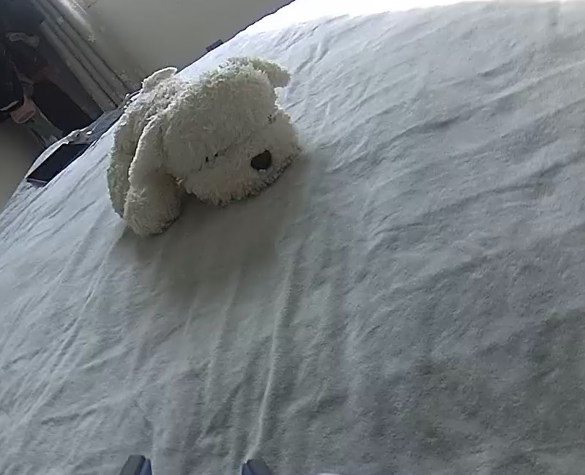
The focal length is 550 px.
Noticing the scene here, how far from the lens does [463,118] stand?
0.402 metres

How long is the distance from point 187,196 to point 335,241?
0.268m

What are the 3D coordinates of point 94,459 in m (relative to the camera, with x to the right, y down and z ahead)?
(-0.121, 0.137, 0.301)

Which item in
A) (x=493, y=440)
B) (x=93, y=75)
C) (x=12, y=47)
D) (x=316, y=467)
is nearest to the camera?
(x=493, y=440)

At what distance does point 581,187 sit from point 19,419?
0.445 m

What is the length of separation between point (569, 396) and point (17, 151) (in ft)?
8.848

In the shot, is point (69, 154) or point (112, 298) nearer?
point (112, 298)

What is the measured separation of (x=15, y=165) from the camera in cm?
237.8

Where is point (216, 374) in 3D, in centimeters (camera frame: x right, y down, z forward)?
(-4.4, 7.9, 30.7)

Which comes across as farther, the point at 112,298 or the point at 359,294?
the point at 112,298

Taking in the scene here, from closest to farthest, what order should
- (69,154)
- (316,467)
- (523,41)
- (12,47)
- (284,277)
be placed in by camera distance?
(316,467) → (284,277) → (523,41) → (69,154) → (12,47)

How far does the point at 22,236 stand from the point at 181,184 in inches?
24.79

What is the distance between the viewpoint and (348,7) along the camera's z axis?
959 mm

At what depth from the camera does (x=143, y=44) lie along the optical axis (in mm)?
2452

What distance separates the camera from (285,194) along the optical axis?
45.8 centimetres

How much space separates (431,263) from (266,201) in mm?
207

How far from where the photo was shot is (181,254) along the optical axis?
1.554 feet

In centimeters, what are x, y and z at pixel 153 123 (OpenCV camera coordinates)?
(-12.7, -11.1, 49.8)

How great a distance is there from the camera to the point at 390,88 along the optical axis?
52.0cm

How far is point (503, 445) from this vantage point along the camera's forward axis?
0.606 feet

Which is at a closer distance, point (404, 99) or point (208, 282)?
point (208, 282)

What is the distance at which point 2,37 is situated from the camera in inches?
80.75

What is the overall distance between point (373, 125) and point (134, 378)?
0.959ft
